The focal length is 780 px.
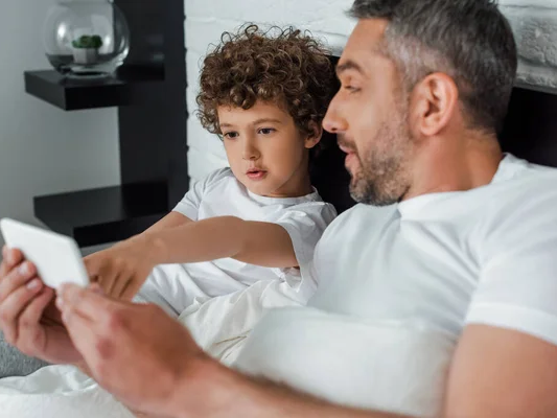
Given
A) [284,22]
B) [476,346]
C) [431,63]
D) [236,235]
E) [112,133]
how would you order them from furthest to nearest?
[112,133] > [284,22] > [236,235] > [431,63] > [476,346]

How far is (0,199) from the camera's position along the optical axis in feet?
8.11

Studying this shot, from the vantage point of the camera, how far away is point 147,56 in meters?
2.30

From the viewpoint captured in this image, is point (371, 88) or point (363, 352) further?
point (371, 88)

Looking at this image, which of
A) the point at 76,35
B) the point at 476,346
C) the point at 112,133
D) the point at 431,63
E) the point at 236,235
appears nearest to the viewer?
the point at 476,346

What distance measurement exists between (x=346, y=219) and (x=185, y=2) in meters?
1.08

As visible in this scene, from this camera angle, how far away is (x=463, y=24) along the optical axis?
0.97 metres

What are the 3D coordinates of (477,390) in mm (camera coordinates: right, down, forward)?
(192, 175, 758)

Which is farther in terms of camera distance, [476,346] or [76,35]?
[76,35]

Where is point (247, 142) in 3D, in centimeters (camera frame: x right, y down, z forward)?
(-6, -12, 142)

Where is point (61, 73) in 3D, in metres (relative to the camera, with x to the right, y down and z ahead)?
(-0.61, -0.38, 2.20)

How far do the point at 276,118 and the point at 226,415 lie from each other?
716 mm

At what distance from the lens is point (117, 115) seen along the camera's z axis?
260 cm

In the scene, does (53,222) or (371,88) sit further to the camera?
(53,222)

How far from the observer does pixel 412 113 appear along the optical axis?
3.27 ft

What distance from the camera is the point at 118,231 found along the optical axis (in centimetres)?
220

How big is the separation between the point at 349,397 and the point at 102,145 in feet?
6.32

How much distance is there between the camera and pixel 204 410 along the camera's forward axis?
0.82 m

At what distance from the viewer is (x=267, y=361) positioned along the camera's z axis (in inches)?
35.7

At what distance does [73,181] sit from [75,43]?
0.60 m

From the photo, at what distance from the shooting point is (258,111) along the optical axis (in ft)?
4.65

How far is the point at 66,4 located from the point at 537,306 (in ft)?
5.60

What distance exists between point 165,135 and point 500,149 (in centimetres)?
137
